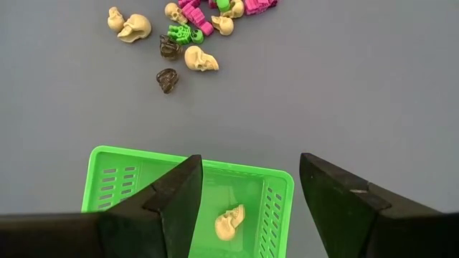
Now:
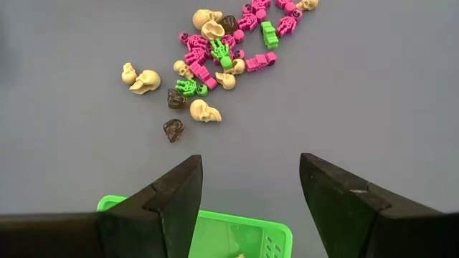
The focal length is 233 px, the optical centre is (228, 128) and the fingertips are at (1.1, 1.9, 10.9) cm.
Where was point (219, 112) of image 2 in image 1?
[215, 60]
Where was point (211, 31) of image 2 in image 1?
out of view
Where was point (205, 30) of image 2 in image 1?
out of view
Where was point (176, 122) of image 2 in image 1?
[170, 73]
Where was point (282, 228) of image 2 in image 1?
[284, 175]
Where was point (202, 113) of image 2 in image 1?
[198, 61]
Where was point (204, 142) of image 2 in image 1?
[201, 93]
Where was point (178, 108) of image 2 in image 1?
[171, 56]
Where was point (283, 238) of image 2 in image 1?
[284, 186]
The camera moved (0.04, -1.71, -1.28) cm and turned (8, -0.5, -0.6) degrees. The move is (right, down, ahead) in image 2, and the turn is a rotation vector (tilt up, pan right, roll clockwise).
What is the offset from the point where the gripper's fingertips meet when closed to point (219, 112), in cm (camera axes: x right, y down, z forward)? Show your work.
Match in image 1: (215, 60)
Lens distortion: small
With the camera's turn undone = (215, 60) rotated by (-8, 0.5, 0.6) degrees = (218, 94)
Disparity in y = 94 − 112 = -18 px
Pixels from centre = 94 − 128 = -34 px
Depth = (focal length × move down − pixels from centre × move ahead) / disparity = (233 × (-1.71) − (-34) × (-1.28)) / (-18) = (-398.43 − 43.52) / (-18) = -441.95 / (-18) = 24.6 cm
Right of the camera = (x − centre x) × depth / focal length = (219 − 228) × 24.6 / 233 = -1.0 cm
Down from the camera = (y − centre y) × depth / focal length = (112 − 128) × 24.6 / 233 = -1.7 cm
Offset = (right, down, depth) − fingertips = (-1.0, -1.7, 24.6) − (1.1, 1.9, 10.9) = (-2.1, -3.6, 13.7) cm
Between the fingers? no
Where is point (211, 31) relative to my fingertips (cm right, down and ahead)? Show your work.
Match in image 1: out of view, so can't triangulate
Depth by eye ≈ 25.0 cm
Right of the camera = (x − centre x) × depth / focal length = (211 − 228) × 25.0 / 233 = -1.8 cm
Down from the camera = (y − centre y) × depth / focal length = (31 − 128) × 25.0 / 233 = -10.4 cm
Offset = (right, down, depth) − fingertips = (-1.8, -10.4, 25.0) − (1.1, 1.9, 10.9) = (-2.9, -12.3, 14.1) cm
Between the fingers? no
